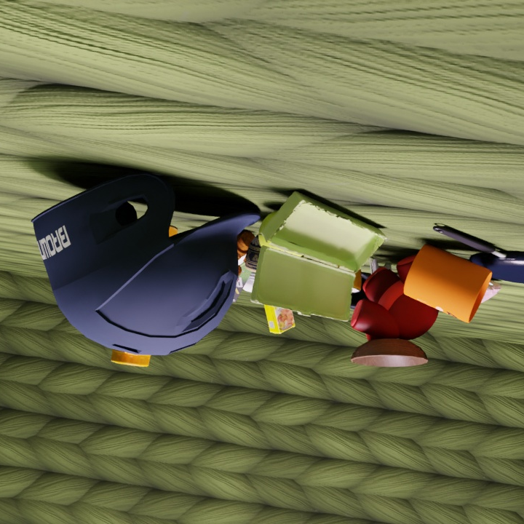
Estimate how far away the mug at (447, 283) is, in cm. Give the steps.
Edge pixels: (410, 266), (482, 299)
Physical size across the view: about 11.1 cm
Size in the image = sqrt((482 - 410)^2 + (299 - 266)^2) = 79 px
Focal length: about 670 px
Distance = focal length * physical size / size in the image = 670 * 11.1 / 79 = 94.1 cm
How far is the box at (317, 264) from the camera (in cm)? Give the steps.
Edge pixels: (259, 227), (359, 271)
Physical size across the view: about 13.2 cm
Size in the image = sqrt((359 - 259)^2 + (271 - 227)^2) = 109 px
Distance = focal length * physical size / size in the image = 670 * 13.2 / 109 = 81.1 cm
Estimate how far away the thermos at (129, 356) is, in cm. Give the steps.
Edge pixels: (170, 225), (140, 367)
Physical size across the view: about 23.7 cm
Size in the image = sqrt((170 - 140)^2 + (367 - 225)^2) = 145 px
Distance = focal length * physical size / size in the image = 670 * 23.7 / 145 = 109.5 cm
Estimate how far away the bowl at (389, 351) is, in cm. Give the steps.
Edge pixels: (351, 357), (427, 357)
Physical size across the view: about 11.6 cm
Size in the image = 427 - 351 = 76 px
Distance = focal length * physical size / size in the image = 670 * 11.6 / 76 = 102.3 cm
